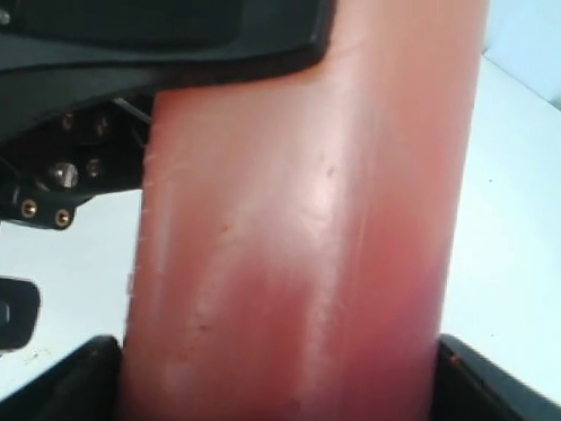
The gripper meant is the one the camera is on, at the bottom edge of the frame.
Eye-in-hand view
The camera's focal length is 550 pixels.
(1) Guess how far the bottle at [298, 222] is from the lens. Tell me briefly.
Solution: I'd say 91mm.
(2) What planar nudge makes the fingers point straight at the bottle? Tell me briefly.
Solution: Move 4mm right and 46mm up.
